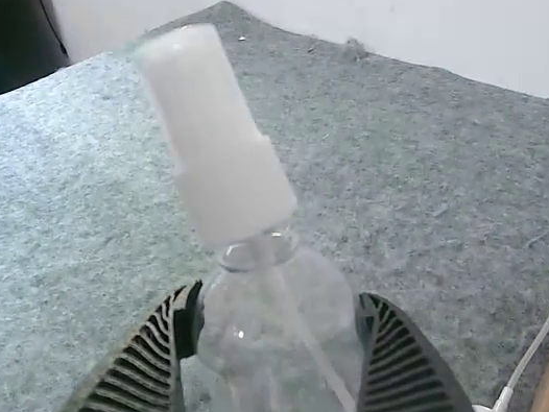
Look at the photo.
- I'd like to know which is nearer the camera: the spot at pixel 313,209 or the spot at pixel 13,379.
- The spot at pixel 13,379.
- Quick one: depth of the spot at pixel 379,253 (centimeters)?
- Roughly 35.2cm.
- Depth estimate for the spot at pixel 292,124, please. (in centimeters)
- Roughly 49.4cm.
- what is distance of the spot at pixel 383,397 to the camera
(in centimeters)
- Roughly 8.9cm.
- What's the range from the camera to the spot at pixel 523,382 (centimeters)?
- Roughly 26.0cm.
